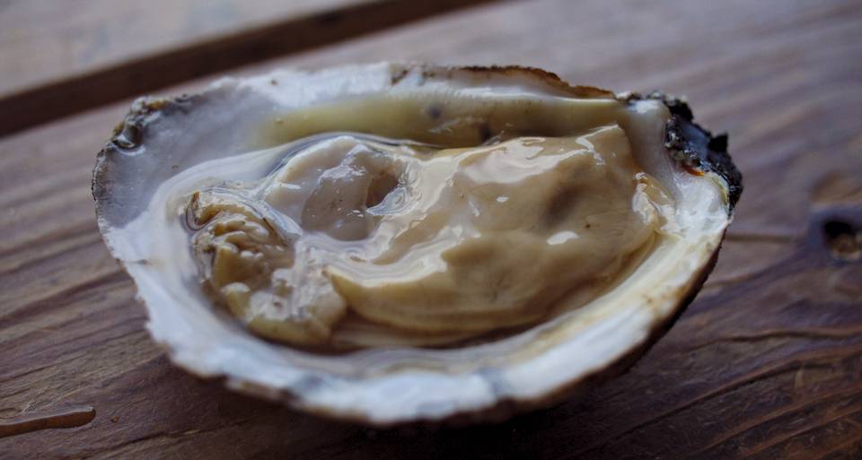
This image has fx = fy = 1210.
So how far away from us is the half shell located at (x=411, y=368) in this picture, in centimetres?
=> 15.4 cm
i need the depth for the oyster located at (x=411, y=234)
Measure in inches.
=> 6.6 in
